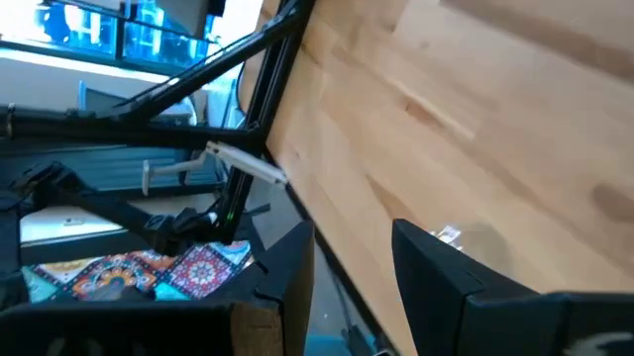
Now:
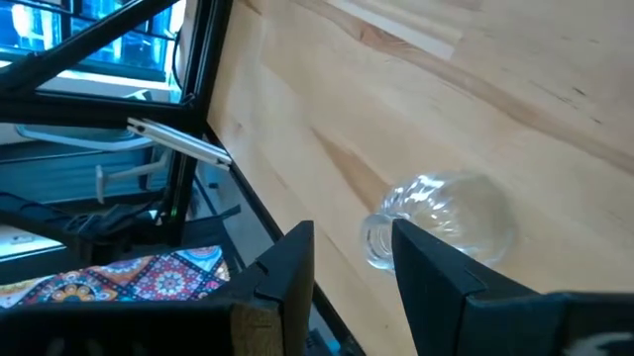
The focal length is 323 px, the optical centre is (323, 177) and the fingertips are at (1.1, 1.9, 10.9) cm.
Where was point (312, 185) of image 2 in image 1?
[358, 212]
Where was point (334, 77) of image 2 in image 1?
[383, 134]
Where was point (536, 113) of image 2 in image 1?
[526, 189]
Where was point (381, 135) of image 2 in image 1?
[419, 186]
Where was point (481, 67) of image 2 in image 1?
[493, 152]
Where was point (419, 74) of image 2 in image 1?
[449, 147]
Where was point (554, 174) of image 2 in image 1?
[536, 233]
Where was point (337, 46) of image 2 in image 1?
[387, 111]
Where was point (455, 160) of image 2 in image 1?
[471, 213]
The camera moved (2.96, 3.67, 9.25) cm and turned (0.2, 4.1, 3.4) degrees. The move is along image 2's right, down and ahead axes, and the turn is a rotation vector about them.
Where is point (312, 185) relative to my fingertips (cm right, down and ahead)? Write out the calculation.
In image 1: (358, 212)
Lens distortion: small
Without the rotation = (358, 212) rotated by (-0.2, -4.1, -3.4) degrees = (337, 212)
Disparity in y = 212 - 185 = 27 px
Pixels from centre = 212 - 177 = 35 px
Depth = (focal length * move down - pixels from centre * move ahead) / disparity = (323 * 3.67 - 35 * 9.25) / 27 = (1185.41 - 323.75) / 27 = 861.66 / 27 = 31.9 cm
Right of the camera = (x - centre x) * depth / focal length = (312 - 323) * 31.9 / 323 = -1.1 cm
Down from the camera = (y - centre y) * depth / focal length = (185 - 177) * 31.9 / 323 = 0.8 cm
Offset = (right, down, depth) - fingertips = (-1.1, 0.8, 31.9) - (1.1, 1.9, 10.9) = (-2.2, -1.1, 21.0) cm
Between the fingers? no
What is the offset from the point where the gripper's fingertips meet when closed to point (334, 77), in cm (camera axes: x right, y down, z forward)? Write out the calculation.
In image 1: (383, 134)
Lens distortion: small
Without the rotation = (383, 134) rotated by (-0.2, -4.1, -3.4) degrees = (357, 133)
Disparity in y = 133 - 77 = 56 px
Pixels from centre = 133 - 177 = -44 px
Depth = (focal length * move down - pixels from centre * move ahead) / disparity = (323 * 3.67 - (-44) * 9.25) / 56 = (1185.41 - (-407)) / 56 = 1592.41 / 56 = 28.4 cm
Right of the camera = (x - centre x) * depth / focal length = (334 - 323) * 28.4 / 323 = 1.0 cm
Down from the camera = (y - centre y) * depth / focal length = (77 - 177) * 28.4 / 323 = -8.8 cm
Offset = (right, down, depth) - fingertips = (1.0, -8.8, 28.4) - (1.1, 1.9, 10.9) = (-0.1, -10.7, 17.5) cm
Between the fingers? no
